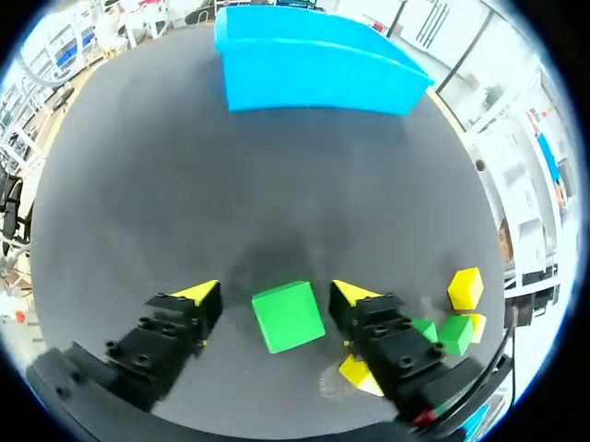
### Tell me how far into the scene point (386, 89) sits, measured from the camera. Roughly is fine. Tell me briefly.
144 mm or so.

### Checking: how far is point (410, 281) from my camera right now? Roughly is fine. Tell me briefly.
122 mm or so.

### what's the real distance point (410, 281) to point (437, 292)
Roughly is fine. Tell me briefly.
Roughly 40 mm in a straight line.

### How far into the scene is point (156, 86), counting from the camera? Roughly is fine. Tell me briefly.
Approximately 153 mm.

